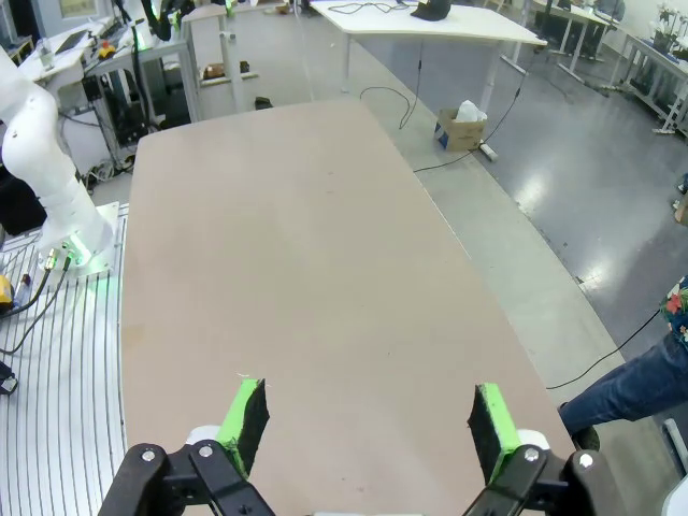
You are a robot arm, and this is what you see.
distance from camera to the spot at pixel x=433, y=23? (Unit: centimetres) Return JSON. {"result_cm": 159.6}
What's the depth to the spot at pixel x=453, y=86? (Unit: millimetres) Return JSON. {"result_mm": 3085}
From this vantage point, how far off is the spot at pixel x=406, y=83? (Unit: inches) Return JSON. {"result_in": 119.8}
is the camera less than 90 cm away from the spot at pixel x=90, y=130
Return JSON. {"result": false}
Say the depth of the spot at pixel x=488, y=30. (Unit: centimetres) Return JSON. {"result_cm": 163.0}
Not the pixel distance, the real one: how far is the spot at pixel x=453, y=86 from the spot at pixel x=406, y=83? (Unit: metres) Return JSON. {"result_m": 0.437}
